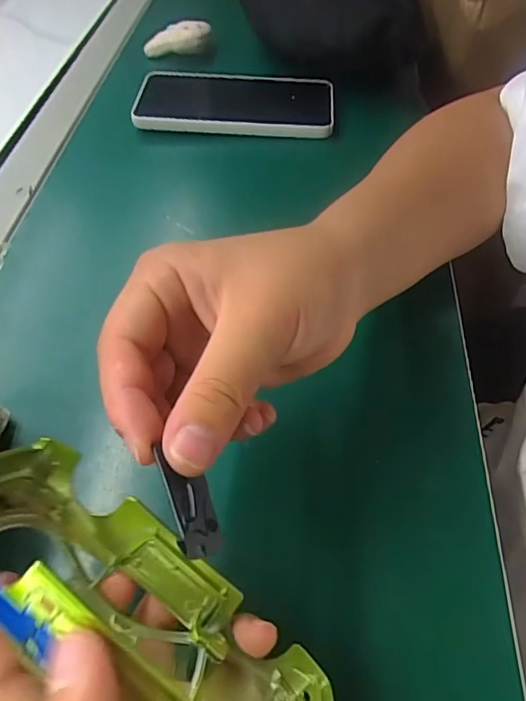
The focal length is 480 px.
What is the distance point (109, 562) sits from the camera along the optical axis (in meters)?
0.172

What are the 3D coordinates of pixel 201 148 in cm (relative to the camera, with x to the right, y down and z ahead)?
(-5.2, -17.1, 40.8)

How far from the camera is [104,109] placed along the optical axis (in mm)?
403

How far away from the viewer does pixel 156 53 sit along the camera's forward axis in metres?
0.483

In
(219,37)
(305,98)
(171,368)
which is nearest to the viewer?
(171,368)

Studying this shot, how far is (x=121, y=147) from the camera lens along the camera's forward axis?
0.411m

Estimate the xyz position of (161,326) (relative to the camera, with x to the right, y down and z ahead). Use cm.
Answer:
(-3.4, -0.8, 16.3)

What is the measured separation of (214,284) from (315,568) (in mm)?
154

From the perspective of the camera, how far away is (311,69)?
0.415m

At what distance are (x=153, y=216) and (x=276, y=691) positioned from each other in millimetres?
412

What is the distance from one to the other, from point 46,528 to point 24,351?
142 mm

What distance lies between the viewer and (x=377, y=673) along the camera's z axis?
0.707ft

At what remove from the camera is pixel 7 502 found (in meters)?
0.168

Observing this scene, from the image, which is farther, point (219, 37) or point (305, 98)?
point (219, 37)

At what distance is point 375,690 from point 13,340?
263 mm

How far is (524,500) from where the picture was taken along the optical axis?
286mm

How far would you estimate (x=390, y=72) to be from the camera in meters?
0.411

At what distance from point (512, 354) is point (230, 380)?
474 mm

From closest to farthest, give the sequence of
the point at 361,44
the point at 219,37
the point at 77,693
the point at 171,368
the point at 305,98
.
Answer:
the point at 77,693 < the point at 171,368 < the point at 361,44 < the point at 305,98 < the point at 219,37

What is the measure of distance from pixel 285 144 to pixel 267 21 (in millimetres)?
144

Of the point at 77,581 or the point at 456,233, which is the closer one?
the point at 77,581

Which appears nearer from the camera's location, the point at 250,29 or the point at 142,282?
the point at 142,282

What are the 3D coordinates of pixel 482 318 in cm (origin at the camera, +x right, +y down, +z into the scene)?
(23.4, -3.4, 51.5)
